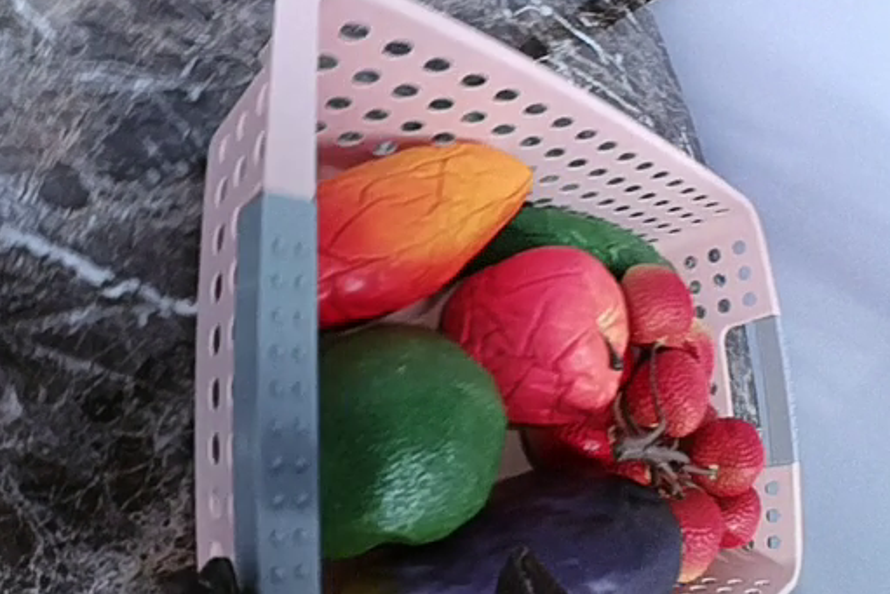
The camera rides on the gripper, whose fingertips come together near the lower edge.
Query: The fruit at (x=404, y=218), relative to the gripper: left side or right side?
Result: Right.
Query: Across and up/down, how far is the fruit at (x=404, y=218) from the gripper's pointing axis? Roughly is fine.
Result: Right: 10 millimeters, up: 30 millimeters.
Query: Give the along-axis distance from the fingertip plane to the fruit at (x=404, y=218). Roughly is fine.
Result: Approximately 98 millimeters.
